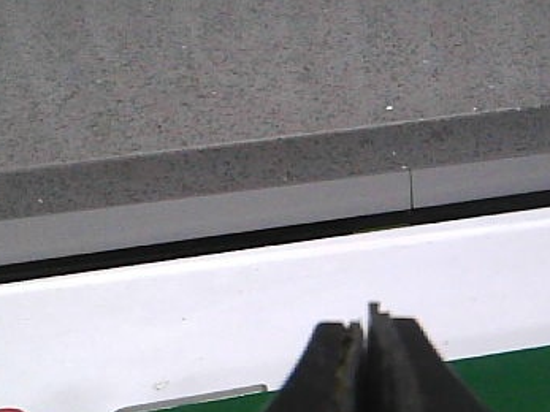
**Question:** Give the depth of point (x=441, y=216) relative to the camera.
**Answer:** 0.577 metres

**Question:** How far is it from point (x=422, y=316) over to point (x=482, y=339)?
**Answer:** 0.043 metres

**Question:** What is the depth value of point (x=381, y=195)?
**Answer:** 0.566 metres

